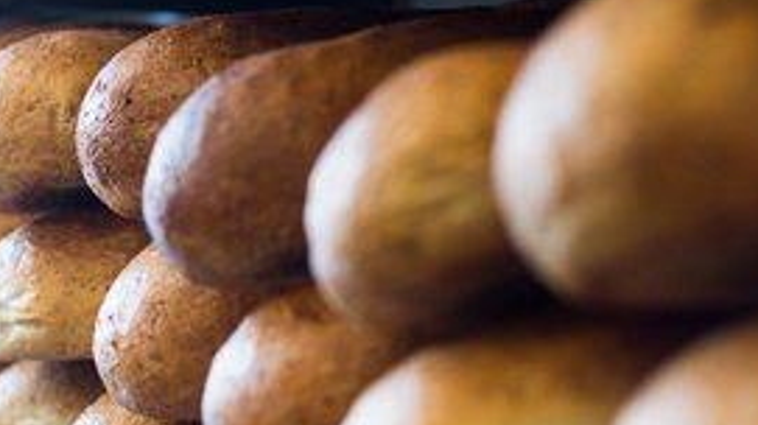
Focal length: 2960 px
Depth ordering question: the point at <239, 191> in front of the point at <661, 26> relative to the camera? (yes/no)

No

Give an estimate of the distance between the point at <423, 127> and the golden brown bread loaf at <278, 143>. [meters]

0.16

I'd like to know the distance between the point at <239, 191> and the point at <406, 311>. [meters]

0.16

What's the distance from my viewpoint to the point at <423, 127> (meters)?

1.30

How far into the scene is the golden brown bread loaf at <278, 143>, counting from the camera (meters)?

1.45

How far back from the lens is the point at <406, 311> (meters)?

1.32

